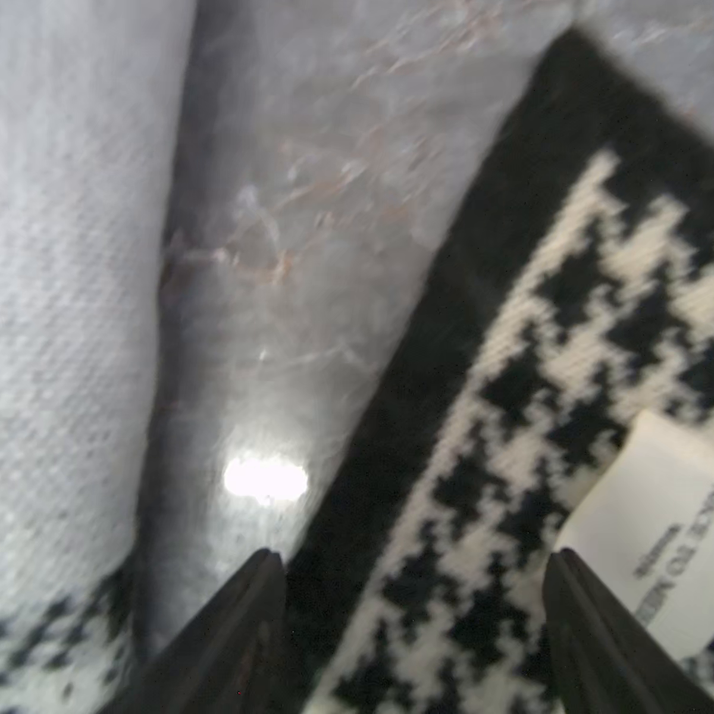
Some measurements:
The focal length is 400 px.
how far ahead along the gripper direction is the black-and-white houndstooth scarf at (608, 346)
Still 56 mm.
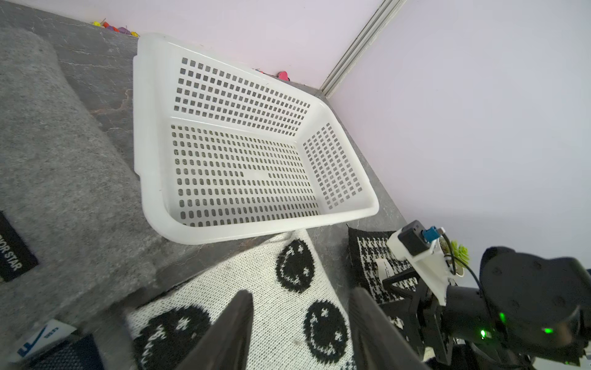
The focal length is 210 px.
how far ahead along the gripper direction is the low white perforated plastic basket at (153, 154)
Still 111 mm.
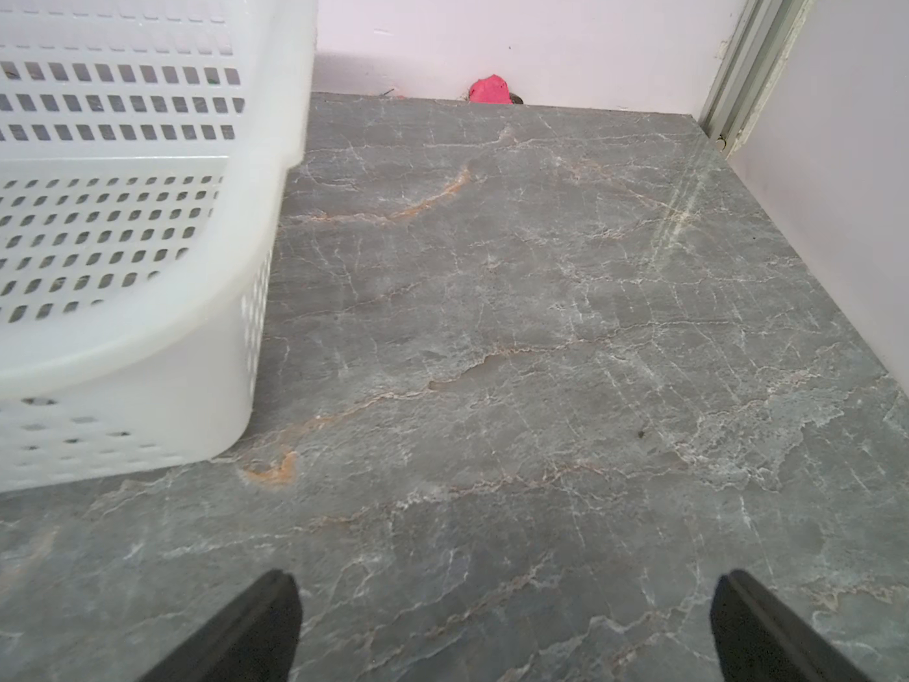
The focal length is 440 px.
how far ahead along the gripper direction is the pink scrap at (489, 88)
Still 374 mm.
